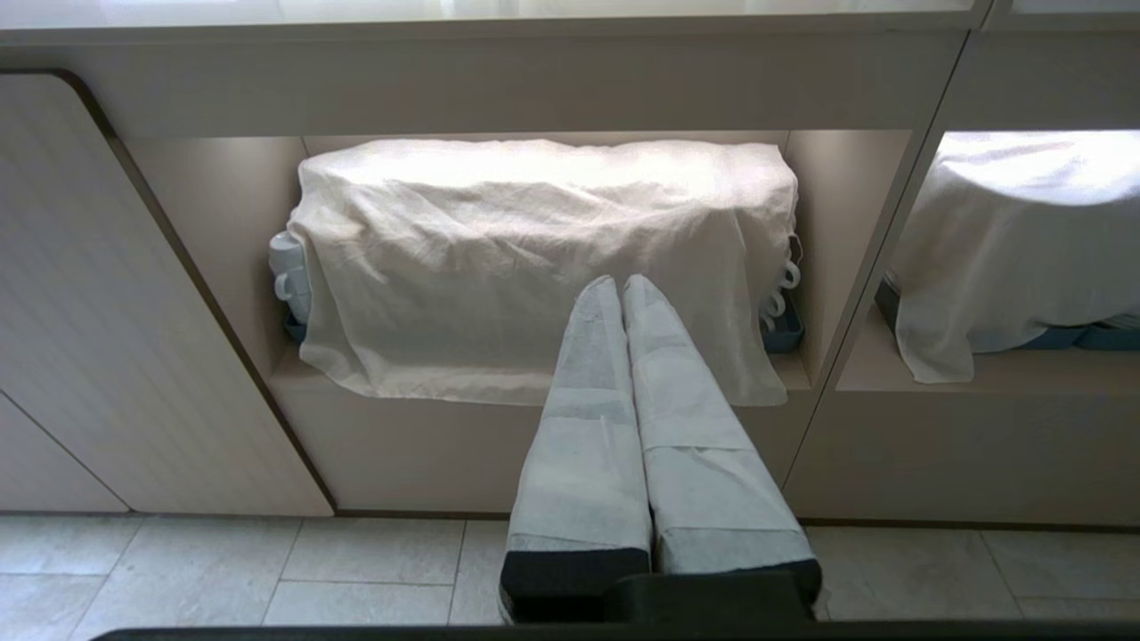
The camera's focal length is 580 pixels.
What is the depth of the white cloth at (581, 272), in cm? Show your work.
Real size ≈ 67.4 cm
Opposite edges: (309, 271), (782, 273)
Size in pixels = √((782 - 309)² + (273 - 271)²) = 473 px
Distance from the camera = focal length × real size / size in pixels = 580 × 67.4 / 473 = 82.6 cm
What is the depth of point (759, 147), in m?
0.894
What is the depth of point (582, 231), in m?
0.819
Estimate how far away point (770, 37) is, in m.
0.504
